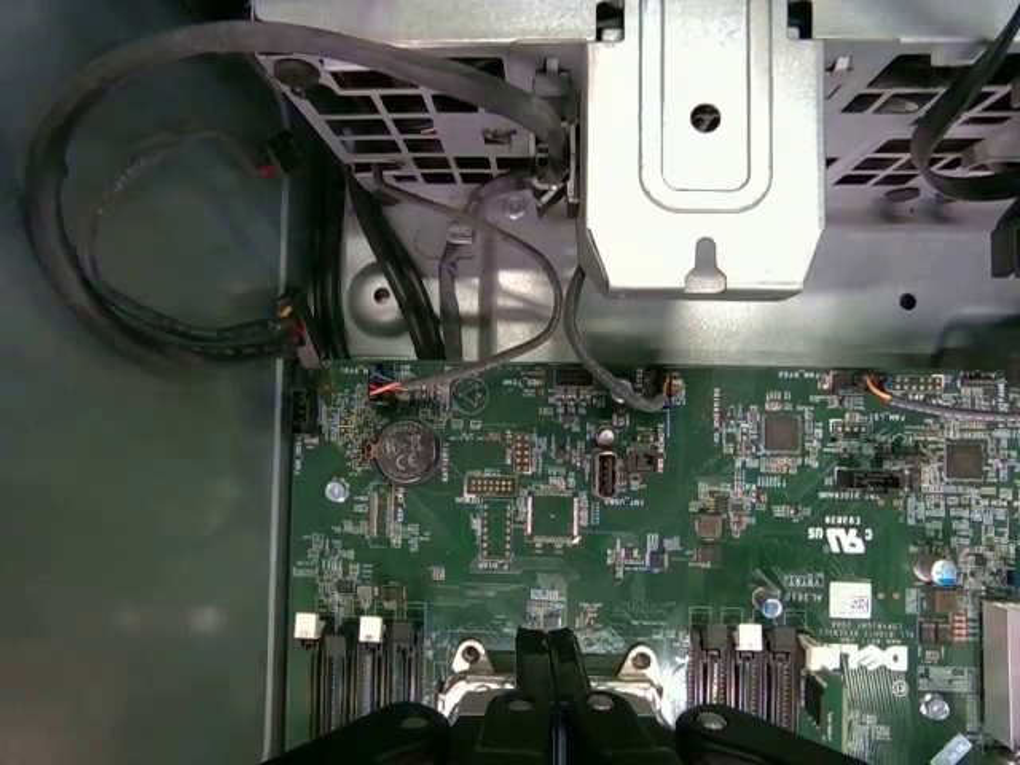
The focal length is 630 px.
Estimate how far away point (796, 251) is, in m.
0.126
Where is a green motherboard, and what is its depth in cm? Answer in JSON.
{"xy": [639, 528], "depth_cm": 20.7}
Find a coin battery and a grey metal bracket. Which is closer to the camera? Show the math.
Coin battery: at (407, 451), depth ≈ 20.6 cm
Grey metal bracket: at (708, 145), depth ≈ 12.8 cm
Depths: 12.8 < 20.6
Answer: grey metal bracket
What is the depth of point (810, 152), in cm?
12.7
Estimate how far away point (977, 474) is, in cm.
20.1
